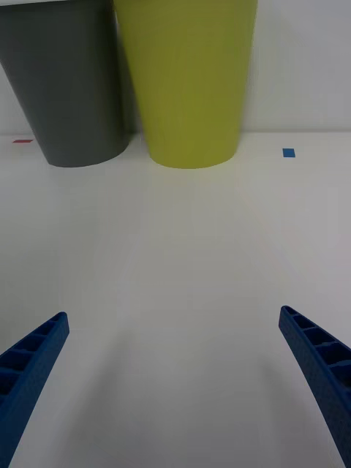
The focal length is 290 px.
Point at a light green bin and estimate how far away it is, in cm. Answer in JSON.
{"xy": [190, 80], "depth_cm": 37.0}
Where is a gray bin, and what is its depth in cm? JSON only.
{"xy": [69, 80], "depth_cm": 42.9}
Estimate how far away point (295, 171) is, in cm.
42.2
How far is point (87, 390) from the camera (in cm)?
21.9
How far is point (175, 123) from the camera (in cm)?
42.1
